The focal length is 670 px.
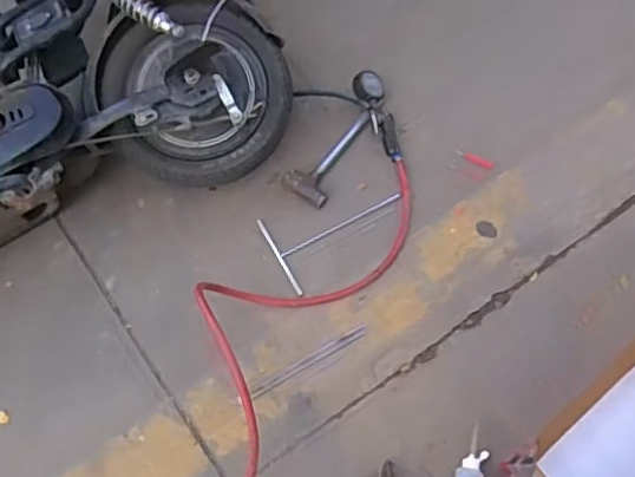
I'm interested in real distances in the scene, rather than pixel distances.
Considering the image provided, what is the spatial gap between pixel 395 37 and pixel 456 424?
0.972 m

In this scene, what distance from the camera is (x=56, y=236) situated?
1.353m

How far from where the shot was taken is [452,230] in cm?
136.9

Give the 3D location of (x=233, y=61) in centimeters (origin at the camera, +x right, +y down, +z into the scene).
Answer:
(-15.6, -32.7, 124.2)

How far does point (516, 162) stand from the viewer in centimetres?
143.3

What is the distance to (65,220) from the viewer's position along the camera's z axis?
136.6 cm

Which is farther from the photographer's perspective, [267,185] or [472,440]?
[267,185]

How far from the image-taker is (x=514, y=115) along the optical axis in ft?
4.894

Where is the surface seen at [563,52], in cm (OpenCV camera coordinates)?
(56.7, -42.8, 154.3)

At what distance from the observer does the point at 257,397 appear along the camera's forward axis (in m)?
1.236

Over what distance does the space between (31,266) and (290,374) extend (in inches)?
22.05

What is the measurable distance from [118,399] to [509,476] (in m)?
0.725

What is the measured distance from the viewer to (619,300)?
4.422 feet

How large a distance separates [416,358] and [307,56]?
89.1cm

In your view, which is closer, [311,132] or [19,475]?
[19,475]

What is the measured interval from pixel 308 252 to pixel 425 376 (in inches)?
12.95

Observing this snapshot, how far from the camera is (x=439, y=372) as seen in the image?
4.191 ft

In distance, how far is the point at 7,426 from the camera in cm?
122.3

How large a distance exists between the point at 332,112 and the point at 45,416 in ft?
2.674

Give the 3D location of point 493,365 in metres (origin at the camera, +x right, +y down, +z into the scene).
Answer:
(0.339, 0.244, 1.286)

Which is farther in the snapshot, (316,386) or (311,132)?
(311,132)
